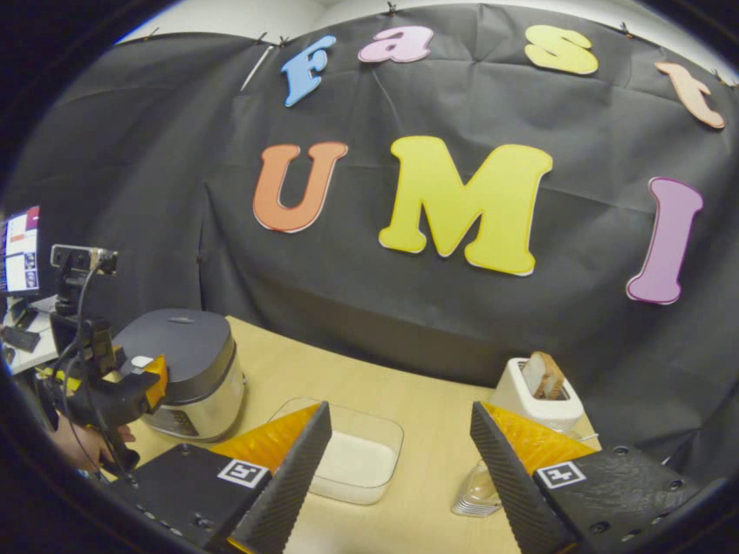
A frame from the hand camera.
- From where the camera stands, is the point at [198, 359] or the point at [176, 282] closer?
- The point at [198, 359].
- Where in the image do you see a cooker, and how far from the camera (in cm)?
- [190, 381], 33.2 centimeters
